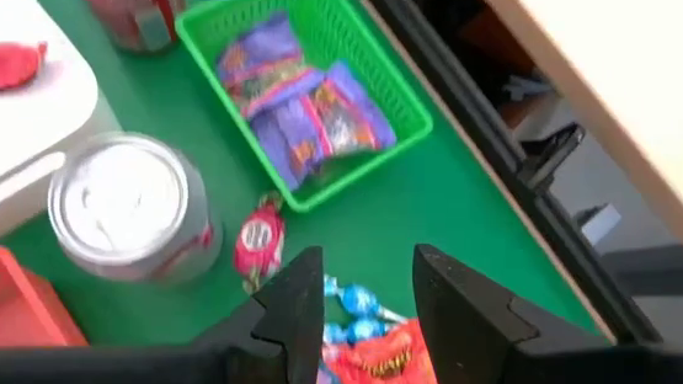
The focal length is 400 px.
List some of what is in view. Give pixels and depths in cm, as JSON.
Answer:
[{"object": "green tray", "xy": [303, 92], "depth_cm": 29.1}]

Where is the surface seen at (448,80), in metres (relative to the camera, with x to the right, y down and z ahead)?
(0.089, -0.092, 0.339)

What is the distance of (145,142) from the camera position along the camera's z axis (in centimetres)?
17.0

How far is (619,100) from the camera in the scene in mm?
361

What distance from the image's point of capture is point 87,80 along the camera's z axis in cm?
21.3

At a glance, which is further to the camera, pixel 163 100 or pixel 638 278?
pixel 638 278

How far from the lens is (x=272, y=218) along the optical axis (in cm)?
27.8

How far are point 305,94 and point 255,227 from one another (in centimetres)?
10.2

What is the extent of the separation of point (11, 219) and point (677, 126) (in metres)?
0.526

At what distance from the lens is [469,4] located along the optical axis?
81.0cm

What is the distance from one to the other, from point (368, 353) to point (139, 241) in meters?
0.168

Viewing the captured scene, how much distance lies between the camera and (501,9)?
0.384 metres

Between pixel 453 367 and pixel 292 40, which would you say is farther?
pixel 292 40

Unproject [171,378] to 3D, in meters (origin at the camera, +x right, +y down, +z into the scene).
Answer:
(-0.015, 0.016, 0.034)

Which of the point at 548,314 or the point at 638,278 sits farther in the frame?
the point at 638,278

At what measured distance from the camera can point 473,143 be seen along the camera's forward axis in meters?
0.343

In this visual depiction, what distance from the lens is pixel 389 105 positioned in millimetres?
293

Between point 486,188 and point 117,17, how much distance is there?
0.982 ft
